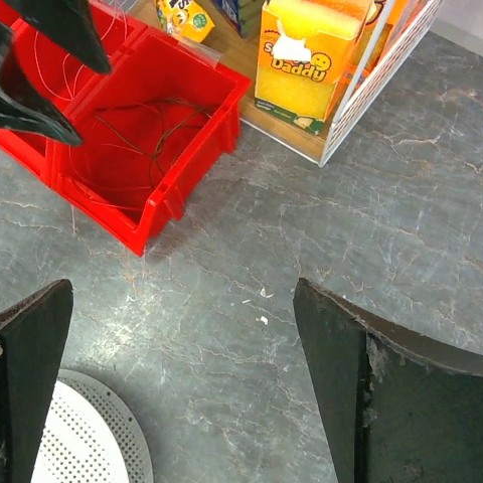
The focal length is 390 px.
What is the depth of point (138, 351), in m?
0.369
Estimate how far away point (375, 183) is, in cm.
37.8
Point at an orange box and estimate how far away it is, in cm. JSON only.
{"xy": [302, 60], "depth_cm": 29.9}
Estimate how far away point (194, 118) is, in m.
0.424
